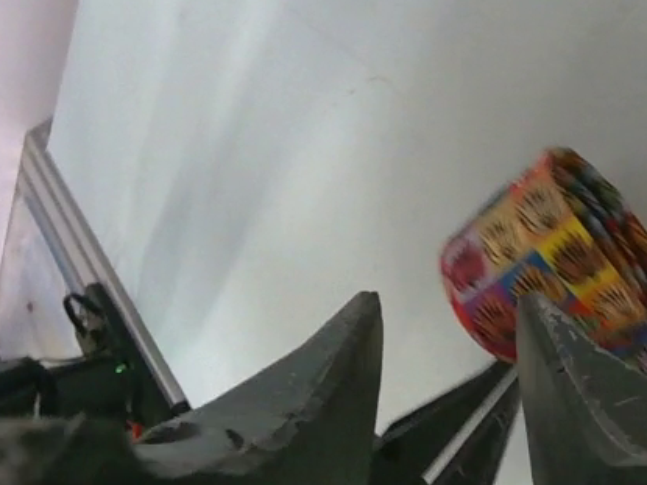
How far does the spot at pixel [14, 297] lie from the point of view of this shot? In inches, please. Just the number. 32.4
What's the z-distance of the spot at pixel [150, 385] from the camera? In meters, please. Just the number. 0.572
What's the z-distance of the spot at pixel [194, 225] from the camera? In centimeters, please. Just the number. 51.0
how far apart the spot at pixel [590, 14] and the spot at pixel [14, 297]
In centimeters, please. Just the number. 73.8
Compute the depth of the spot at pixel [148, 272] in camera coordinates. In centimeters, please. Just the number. 57.1
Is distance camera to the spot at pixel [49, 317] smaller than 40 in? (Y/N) Y
